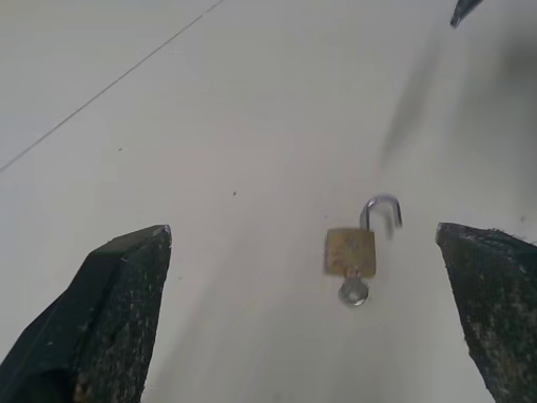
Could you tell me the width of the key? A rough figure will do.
Close to 13 millimetres.
